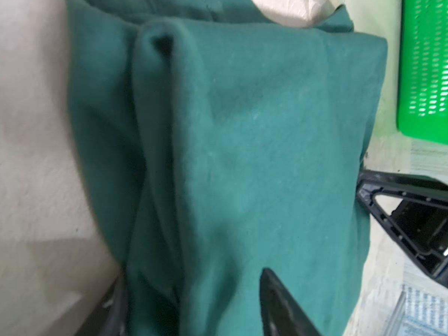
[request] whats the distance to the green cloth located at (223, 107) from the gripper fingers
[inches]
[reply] 2.4
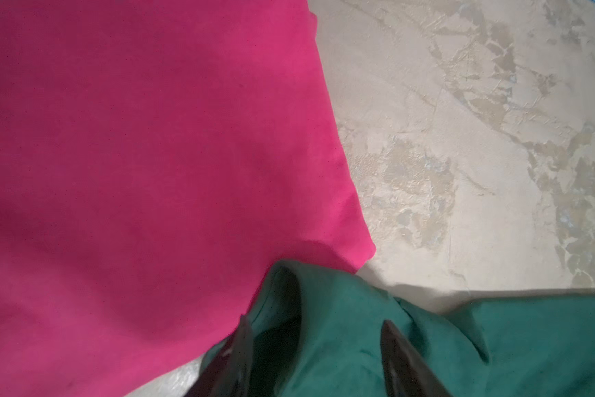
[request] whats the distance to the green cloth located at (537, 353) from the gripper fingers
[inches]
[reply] 10.2
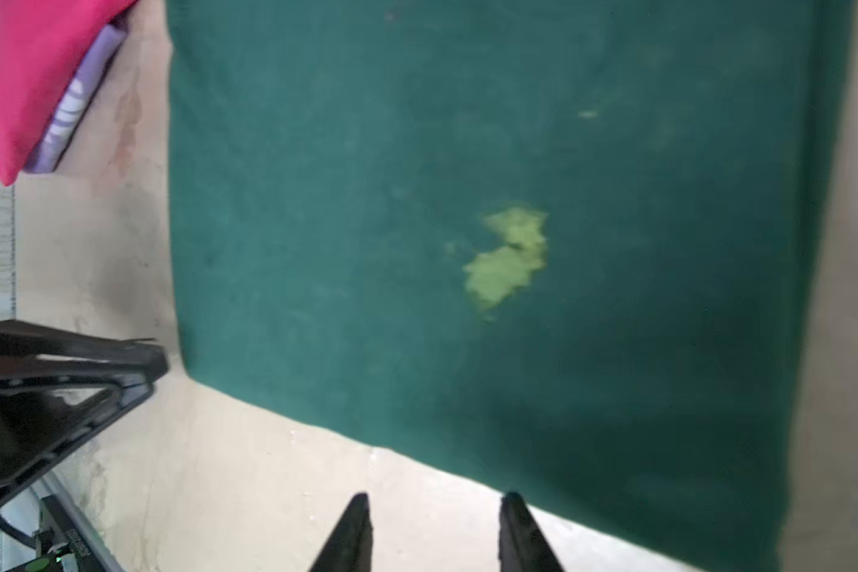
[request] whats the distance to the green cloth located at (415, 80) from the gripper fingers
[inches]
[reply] 4.6
